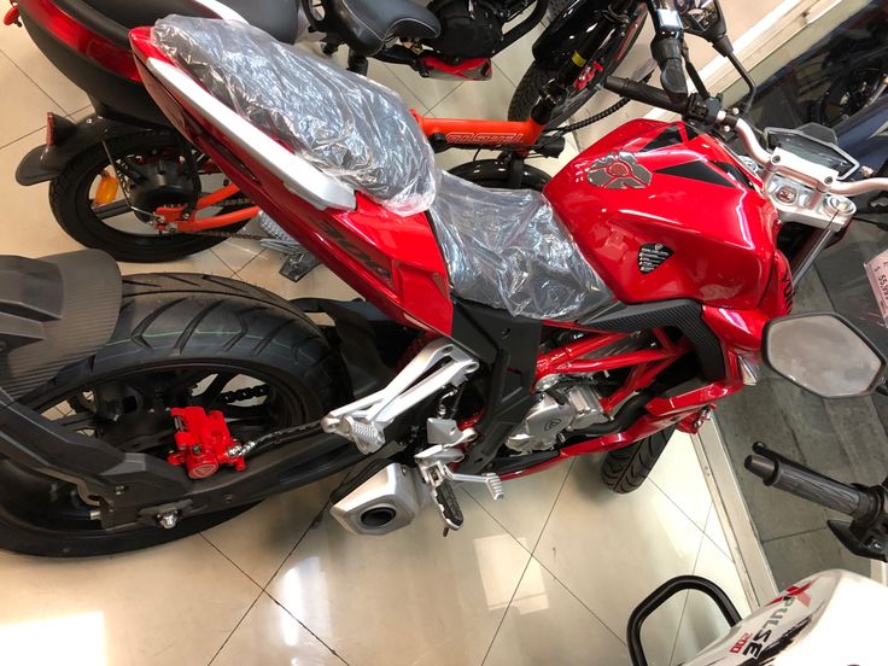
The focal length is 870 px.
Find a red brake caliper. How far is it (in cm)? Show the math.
Position in the image: (204, 443)
Edges: (174, 408), (238, 471)
Size in pixels = sqrt((238 - 174)^2 + (471 - 408)^2) = 90 px
Physical size ≈ 11.5 cm
Distance from the camera = focal length * physical size / size in pixels = 870 * 11.5 / 90 = 111.2 cm
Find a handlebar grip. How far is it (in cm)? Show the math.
Position in the image: (806, 483)
Edges: (747, 457), (866, 508)
Size in pixels = sqrt((866 - 747)^2 + (508 - 457)^2) = 129 px
Physical size ≈ 13.9 cm
Distance from the camera = focal length * physical size / size in pixels = 870 * 13.9 / 129 = 93.7 cm
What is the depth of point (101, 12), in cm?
104.7
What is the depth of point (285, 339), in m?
1.069
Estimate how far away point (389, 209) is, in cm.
93.3
